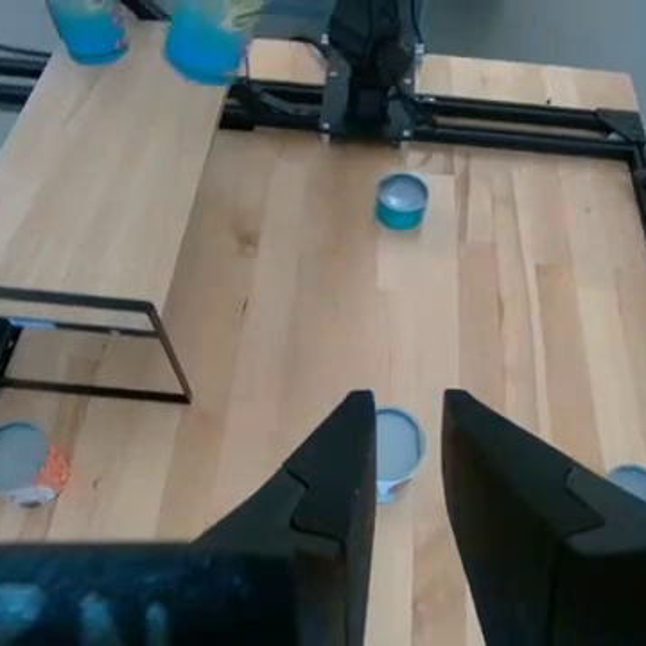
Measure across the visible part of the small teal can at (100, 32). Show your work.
Physical span ≈ 6.6 cm
Edge pixels: (58, 32), (124, 32)
Span in pixels = 124 − 58 = 66 px
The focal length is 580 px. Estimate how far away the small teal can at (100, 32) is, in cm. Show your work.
Distance = focal length × physical span ÷ span in pixels = 580 × 6.6 ÷ 66 = 58.0 cm
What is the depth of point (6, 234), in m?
0.50
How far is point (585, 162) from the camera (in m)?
0.79
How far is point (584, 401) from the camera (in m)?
0.61
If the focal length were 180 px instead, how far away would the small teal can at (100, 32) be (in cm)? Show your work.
Distance = focal length × physical span ÷ span in pixels = 180 × 6.6 ÷ 66 = 18.0 cm
